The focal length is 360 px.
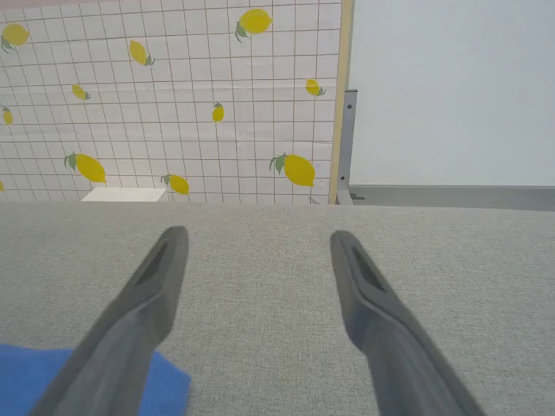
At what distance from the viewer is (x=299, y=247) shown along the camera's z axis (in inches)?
13.98

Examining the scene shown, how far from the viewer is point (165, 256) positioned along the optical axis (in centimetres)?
9.3

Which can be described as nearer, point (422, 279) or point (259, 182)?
point (422, 279)

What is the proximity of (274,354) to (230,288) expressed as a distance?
2.83 inches

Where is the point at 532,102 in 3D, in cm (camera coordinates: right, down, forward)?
(62.3, -25.8, 92.7)

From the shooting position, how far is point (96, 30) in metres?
0.734

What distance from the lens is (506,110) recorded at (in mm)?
940

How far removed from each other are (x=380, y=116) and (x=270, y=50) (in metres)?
0.365

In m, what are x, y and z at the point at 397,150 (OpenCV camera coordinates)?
(0.318, -0.155, 1.005)

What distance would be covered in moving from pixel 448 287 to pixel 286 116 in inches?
22.46

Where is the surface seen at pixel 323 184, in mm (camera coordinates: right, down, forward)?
(107, -56, 876)

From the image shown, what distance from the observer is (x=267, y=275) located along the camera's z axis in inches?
12.46

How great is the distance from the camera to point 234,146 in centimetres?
84.5

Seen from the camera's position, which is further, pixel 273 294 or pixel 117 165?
pixel 117 165

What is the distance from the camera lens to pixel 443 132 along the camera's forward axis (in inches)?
38.37

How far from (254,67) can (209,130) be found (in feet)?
0.572

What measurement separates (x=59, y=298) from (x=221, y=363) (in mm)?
154

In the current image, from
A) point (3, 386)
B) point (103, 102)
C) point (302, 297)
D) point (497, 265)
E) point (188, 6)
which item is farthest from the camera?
point (103, 102)

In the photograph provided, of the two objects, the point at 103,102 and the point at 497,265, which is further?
the point at 103,102

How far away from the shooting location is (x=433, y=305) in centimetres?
29.8

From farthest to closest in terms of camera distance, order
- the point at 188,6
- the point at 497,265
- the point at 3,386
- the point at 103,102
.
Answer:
the point at 103,102, the point at 188,6, the point at 497,265, the point at 3,386

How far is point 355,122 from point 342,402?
84.1 cm

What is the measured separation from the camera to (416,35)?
865mm
